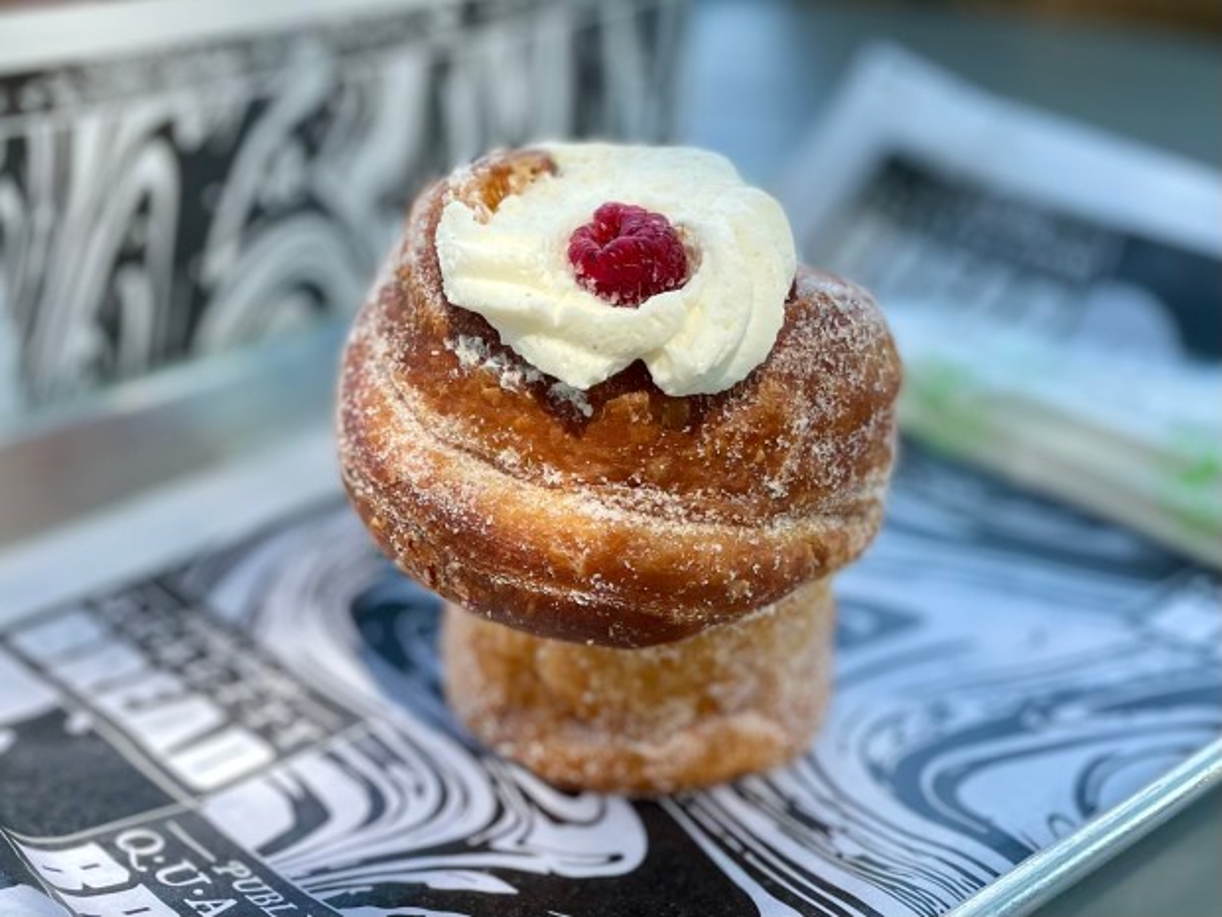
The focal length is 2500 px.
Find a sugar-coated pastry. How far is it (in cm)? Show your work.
Location: (621, 458)
Opposite edges: (550, 144), (692, 783)
Size in pixels = sqrt((692 - 550)^2 + (783 - 144)^2) = 655 px
Real size: about 10.3 cm
Distance = focal length * real size / size in pixels = 2500 * 10.3 / 655 = 39.3 cm
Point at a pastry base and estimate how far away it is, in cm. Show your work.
Location: (647, 697)
Opposite edges: (454, 708), (828, 685)
Size in pixels = sqrt((828 - 454)^2 + (708 - 685)^2) = 375 px
Real size: about 6.5 cm
Distance = focal length * real size / size in pixels = 2500 * 6.5 / 375 = 43.3 cm
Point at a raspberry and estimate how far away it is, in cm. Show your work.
Location: (627, 255)
Opposite edges: (568, 243), (686, 265)
Size in pixels = sqrt((686 - 568)^2 + (265 - 243)^2) = 120 px
Real size: about 1.8 cm
Distance = focal length * real size / size in pixels = 2500 * 1.8 / 120 = 37.5 cm
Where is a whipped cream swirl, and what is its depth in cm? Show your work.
Location: (657, 326)
Opposite edges: (440, 255), (791, 282)
Size in pixels = sqrt((791 - 440)^2 + (282 - 255)^2) = 352 px
Real size: about 5.4 cm
Distance = focal length * real size / size in pixels = 2500 * 5.4 / 352 = 38.4 cm
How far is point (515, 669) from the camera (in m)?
0.435
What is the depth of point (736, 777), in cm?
43.7
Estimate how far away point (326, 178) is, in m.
0.567
